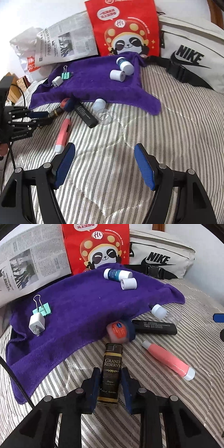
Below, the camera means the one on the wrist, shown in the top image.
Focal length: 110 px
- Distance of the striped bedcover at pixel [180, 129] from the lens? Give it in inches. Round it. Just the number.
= 6
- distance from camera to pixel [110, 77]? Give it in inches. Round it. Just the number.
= 11
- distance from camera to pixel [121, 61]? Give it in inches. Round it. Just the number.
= 12
